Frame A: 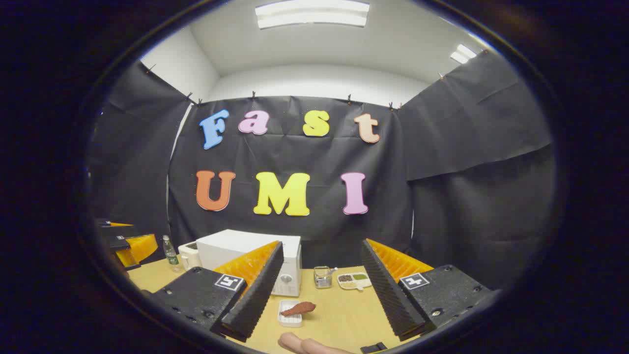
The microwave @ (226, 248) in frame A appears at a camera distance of 0.475 m.
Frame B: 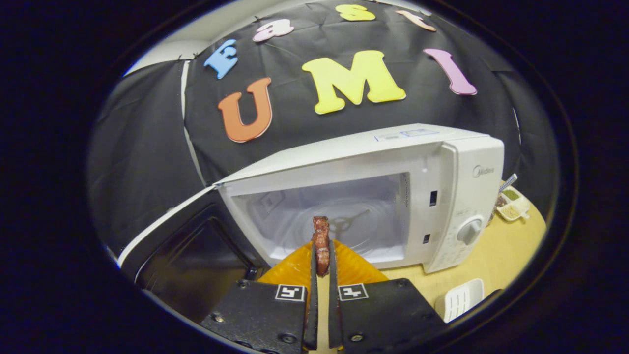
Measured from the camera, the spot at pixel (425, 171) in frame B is 0.140 m away.
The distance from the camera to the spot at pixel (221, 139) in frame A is 0.938 m.
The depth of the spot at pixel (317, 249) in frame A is 0.903 m.
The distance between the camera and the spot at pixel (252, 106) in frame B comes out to 0.550 m.
